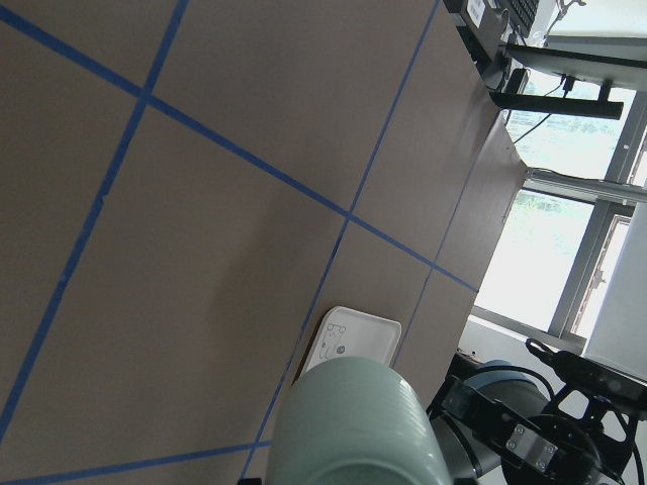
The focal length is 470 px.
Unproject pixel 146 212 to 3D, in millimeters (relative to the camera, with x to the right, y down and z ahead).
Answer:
(-181, -32, 479)

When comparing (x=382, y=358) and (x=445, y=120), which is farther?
(x=382, y=358)

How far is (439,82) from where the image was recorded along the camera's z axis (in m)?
0.857

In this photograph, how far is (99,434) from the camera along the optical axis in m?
0.516

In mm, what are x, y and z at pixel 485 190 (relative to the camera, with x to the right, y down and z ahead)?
(417, -139, 1206)

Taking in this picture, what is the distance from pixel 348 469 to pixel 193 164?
0.432 m

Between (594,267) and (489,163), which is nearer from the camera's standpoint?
(489,163)

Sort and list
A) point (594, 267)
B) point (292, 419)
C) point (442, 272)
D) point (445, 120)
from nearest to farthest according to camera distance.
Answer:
point (292, 419) → point (445, 120) → point (442, 272) → point (594, 267)

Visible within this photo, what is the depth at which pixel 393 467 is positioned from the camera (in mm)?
130

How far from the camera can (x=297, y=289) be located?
28.09 inches

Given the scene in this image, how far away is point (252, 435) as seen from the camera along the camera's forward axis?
2.414ft

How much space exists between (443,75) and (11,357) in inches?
30.91

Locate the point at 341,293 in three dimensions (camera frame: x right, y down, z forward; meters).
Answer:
(0.031, 0.085, 0.814)

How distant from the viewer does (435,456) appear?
144mm

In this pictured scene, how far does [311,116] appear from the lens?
0.625 m

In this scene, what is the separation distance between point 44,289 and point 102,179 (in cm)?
11.2

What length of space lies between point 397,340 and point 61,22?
0.858m

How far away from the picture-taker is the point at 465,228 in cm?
117.3

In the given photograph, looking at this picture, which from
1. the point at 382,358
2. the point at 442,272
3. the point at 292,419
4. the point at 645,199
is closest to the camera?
the point at 292,419

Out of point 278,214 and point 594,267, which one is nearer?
point 278,214

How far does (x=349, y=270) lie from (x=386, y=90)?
0.302 m

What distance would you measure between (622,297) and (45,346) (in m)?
2.454

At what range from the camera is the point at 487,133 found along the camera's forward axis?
1103 mm
